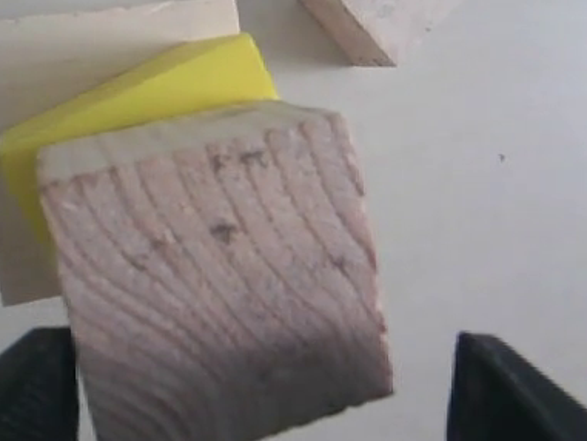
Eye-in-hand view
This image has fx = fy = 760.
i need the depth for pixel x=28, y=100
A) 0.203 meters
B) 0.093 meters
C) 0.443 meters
A)
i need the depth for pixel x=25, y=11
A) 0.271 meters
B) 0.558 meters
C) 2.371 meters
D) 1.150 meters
A)
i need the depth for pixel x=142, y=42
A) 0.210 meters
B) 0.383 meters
A)
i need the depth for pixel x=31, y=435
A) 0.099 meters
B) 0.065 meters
A)
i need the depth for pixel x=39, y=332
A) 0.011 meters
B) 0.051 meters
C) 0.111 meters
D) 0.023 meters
C)
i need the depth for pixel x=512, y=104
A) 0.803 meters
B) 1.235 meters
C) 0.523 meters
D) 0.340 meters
D)
